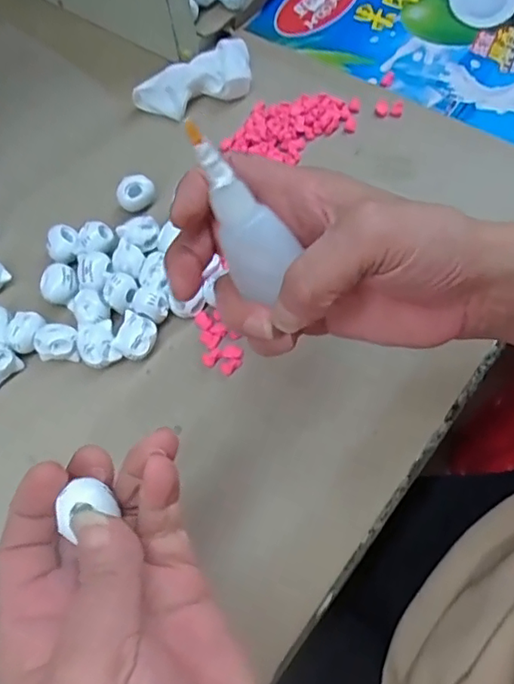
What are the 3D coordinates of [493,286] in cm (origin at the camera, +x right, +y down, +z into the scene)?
(9.9, -2.3, 23.2)

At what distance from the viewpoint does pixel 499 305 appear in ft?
0.794

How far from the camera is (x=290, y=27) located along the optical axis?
481mm

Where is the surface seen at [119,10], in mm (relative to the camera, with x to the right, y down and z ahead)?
(-112, -271, 473)

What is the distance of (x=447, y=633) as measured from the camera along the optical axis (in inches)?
11.61

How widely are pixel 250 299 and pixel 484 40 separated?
0.345 metres

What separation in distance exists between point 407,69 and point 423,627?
39.7cm

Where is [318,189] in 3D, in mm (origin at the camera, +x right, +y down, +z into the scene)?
(25, -61, 227)

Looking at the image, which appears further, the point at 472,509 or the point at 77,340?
the point at 472,509

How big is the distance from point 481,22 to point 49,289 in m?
0.402

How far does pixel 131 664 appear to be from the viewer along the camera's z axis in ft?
0.552

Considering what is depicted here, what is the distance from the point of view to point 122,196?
380 mm

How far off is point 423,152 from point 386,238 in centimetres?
22.9

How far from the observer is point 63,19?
515 mm

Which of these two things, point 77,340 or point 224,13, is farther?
point 224,13

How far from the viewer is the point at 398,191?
0.396 metres

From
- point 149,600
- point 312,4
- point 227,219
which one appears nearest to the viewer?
point 149,600

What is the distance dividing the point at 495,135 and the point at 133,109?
0.269 metres

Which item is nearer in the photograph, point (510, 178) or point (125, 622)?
point (125, 622)

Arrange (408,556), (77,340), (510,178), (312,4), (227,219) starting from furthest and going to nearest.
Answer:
(312,4)
(408,556)
(510,178)
(77,340)
(227,219)

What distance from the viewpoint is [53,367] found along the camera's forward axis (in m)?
0.336

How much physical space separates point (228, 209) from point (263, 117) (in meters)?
0.222

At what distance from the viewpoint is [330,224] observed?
0.725 ft
